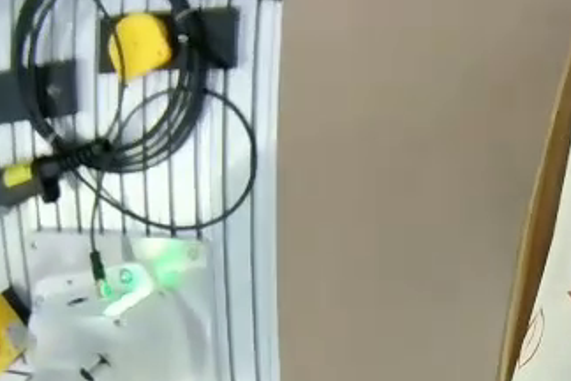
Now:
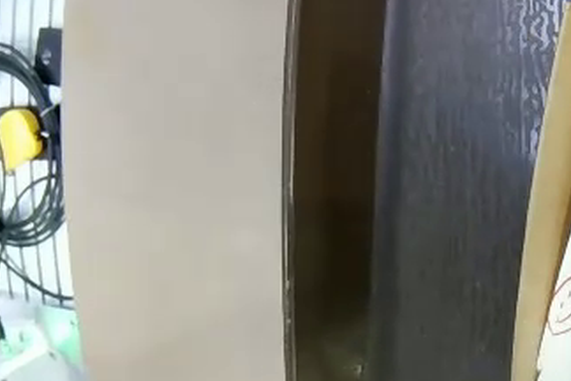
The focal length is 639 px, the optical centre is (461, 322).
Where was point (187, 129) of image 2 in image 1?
[453, 11]
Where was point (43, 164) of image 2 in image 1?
[161, 77]
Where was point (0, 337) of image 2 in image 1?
[99, 277]
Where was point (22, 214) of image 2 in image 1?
[130, 136]
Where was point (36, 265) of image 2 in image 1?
[140, 193]
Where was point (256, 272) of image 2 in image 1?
[517, 155]
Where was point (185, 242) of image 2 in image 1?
[439, 125]
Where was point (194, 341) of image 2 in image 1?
[433, 232]
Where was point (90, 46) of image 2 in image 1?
out of view
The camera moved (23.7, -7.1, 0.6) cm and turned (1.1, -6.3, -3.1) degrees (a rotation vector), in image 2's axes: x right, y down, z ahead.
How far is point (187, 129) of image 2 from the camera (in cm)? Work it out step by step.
Same point in image 1: (453, 11)
Lens distortion: too large to triangulate
Depth ≈ 39.6 cm
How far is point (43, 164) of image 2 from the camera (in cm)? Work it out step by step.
Same point in image 1: (161, 77)
Lens distortion: too large to triangulate
Depth ≈ 57.1 cm
